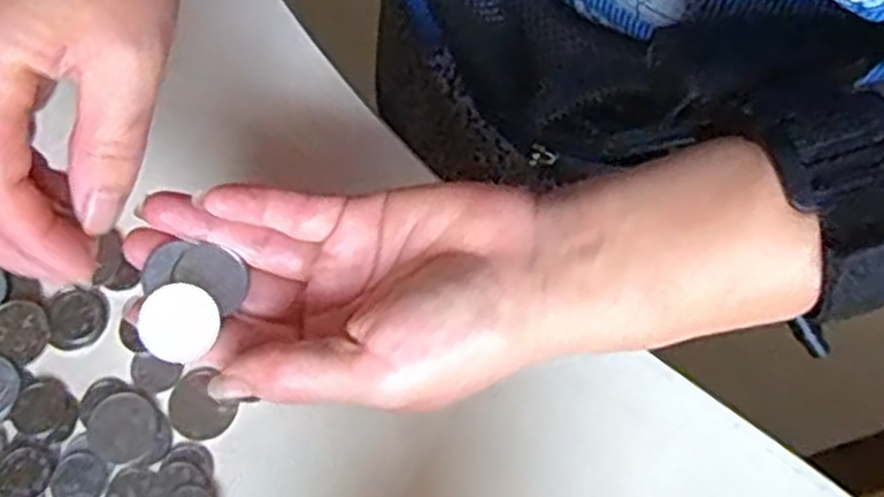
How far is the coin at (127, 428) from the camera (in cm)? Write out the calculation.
Endpoints: (85, 428), (160, 428)
True span ~ 2.6 cm
Span in pixels = 160 - 85 = 75 px
Focal length ~ 850 px
Depth = focal length * true span / span in pixels = 850 * 2.6 / 75 = 29.5 cm
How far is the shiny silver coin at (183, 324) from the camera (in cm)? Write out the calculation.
Endpoints: (134, 324), (221, 324)
True span ~ 2.7 cm
Span in pixels = 221 - 134 = 87 px
Depth = focal length * true span / span in pixels = 850 * 2.7 / 87 = 26.4 cm
